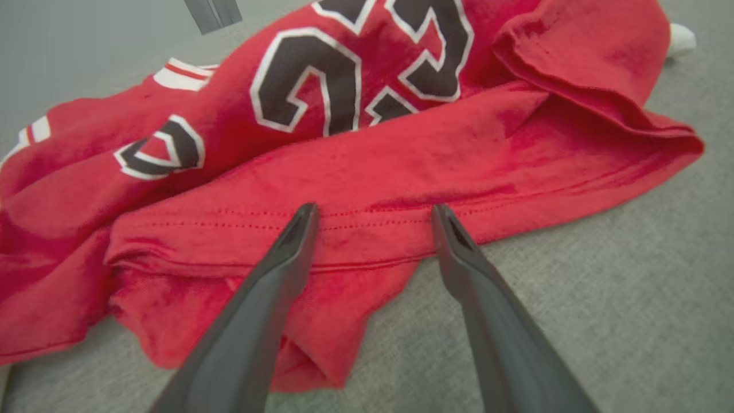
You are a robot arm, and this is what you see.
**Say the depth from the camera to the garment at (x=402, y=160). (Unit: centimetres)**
11.4 centimetres

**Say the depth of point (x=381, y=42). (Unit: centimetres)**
10.7 centimetres

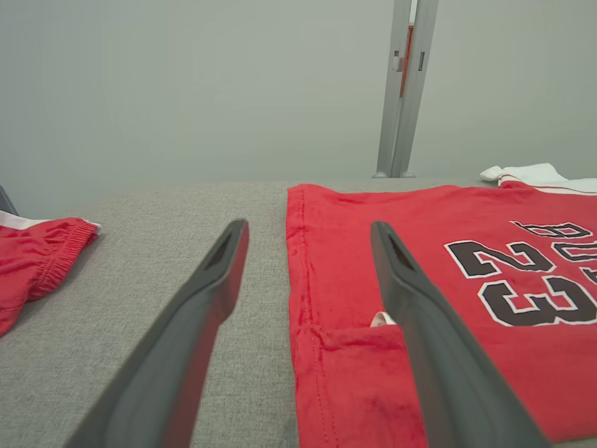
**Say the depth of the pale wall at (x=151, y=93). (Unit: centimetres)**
62.4 centimetres

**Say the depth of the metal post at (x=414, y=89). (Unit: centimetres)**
61.4 centimetres

